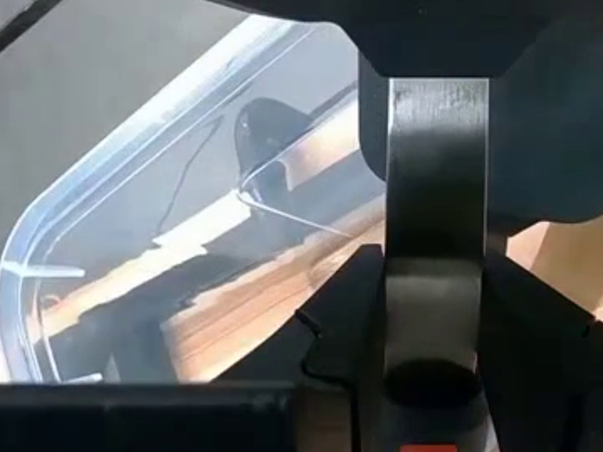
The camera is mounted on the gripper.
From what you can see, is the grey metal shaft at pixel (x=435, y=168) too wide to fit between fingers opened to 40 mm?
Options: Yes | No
No
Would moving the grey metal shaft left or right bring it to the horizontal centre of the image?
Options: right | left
left
